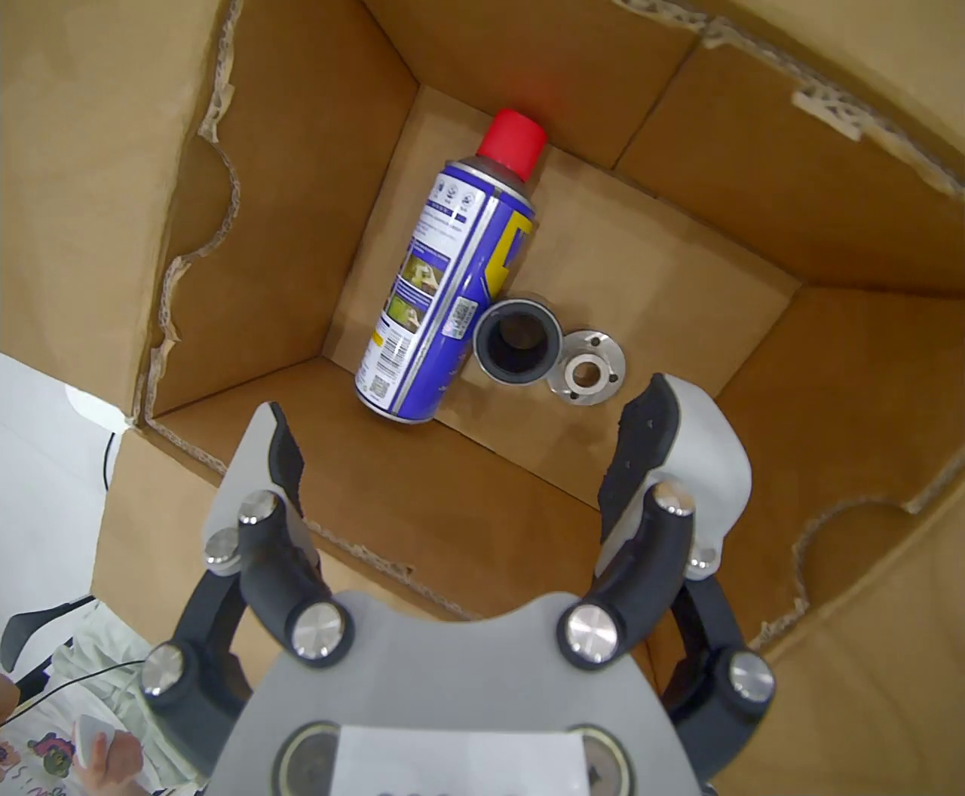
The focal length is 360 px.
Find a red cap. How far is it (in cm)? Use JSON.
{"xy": [513, 145], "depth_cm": 19.4}
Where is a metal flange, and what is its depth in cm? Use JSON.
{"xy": [588, 368], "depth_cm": 26.3}
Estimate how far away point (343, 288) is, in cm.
28.3
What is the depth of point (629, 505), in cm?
8.2
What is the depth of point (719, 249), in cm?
22.4
